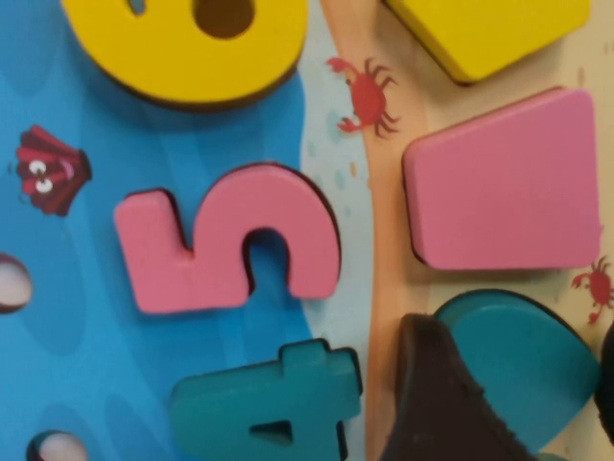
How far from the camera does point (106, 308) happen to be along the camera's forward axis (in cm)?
11.0

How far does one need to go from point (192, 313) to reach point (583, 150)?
7.6 cm

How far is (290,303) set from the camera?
0.112 m

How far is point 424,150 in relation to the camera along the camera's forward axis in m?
0.099

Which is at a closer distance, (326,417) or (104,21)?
(104,21)

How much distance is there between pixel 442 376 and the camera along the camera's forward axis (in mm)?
86

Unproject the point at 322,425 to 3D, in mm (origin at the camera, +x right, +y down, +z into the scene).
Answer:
(3, 36, 112)

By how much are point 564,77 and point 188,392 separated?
0.294ft

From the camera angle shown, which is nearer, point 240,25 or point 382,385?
point 240,25

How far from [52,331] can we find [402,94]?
78 mm

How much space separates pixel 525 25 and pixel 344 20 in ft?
0.095

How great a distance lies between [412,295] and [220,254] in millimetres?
38

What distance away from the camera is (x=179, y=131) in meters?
0.102

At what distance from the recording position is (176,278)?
0.102 meters

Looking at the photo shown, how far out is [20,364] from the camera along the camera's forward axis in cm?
11.3

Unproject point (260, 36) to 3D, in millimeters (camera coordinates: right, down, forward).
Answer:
(-8, -31, 91)

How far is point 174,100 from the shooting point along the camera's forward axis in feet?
0.306

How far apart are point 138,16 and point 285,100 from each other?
1.05 inches

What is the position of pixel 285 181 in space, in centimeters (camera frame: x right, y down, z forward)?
(-0.4, -0.9, 9.8)

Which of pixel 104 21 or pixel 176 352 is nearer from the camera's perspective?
pixel 104 21

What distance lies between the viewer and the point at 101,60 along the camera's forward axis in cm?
9.0
